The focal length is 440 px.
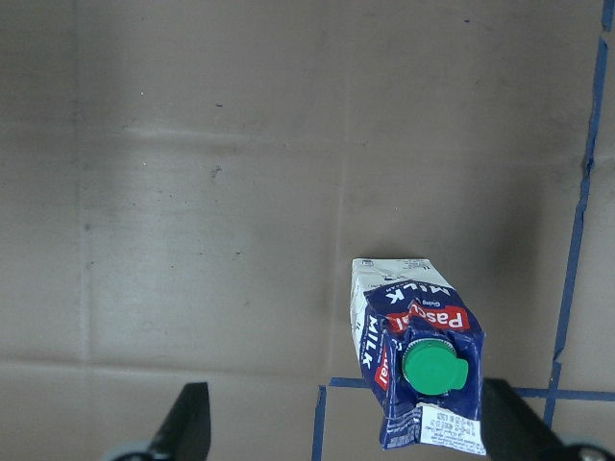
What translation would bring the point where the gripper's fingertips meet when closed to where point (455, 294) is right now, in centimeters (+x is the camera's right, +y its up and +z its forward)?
(9.0, 1.3, 15.5)

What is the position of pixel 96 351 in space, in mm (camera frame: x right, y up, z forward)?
(-225, -128, 459)

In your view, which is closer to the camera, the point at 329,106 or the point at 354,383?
the point at 329,106

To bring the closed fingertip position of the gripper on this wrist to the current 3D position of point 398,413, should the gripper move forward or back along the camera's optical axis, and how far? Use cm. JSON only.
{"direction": "forward", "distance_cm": 10.5}

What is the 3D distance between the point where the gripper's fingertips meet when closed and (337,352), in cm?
30.9

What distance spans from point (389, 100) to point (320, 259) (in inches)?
6.63

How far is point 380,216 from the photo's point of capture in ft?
1.441

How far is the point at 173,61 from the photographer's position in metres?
0.417

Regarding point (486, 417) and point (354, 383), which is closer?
point (486, 417)

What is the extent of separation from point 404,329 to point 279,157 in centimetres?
22.2

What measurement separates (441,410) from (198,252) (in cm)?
27.4

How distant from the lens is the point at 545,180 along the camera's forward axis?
43.4 centimetres

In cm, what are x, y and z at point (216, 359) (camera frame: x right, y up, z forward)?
(-10.0, -13.7, 46.1)

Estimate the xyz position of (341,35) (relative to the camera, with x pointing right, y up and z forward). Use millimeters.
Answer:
(26, 179, 413)

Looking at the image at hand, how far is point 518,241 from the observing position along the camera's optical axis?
44.3 centimetres

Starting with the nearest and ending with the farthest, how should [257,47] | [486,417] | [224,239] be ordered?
[486,417] → [257,47] → [224,239]

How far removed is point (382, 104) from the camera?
0.423 meters

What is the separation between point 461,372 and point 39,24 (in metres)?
0.463

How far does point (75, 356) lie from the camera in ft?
1.510

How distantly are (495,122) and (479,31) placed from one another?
0.085 metres

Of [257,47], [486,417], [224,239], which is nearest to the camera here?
[486,417]

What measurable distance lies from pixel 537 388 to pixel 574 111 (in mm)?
284

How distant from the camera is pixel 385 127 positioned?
16.78 inches

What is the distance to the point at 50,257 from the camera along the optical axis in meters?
0.444

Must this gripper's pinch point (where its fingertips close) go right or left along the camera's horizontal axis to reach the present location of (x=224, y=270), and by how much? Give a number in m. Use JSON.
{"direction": "left", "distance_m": 0.100}

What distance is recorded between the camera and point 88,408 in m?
0.469
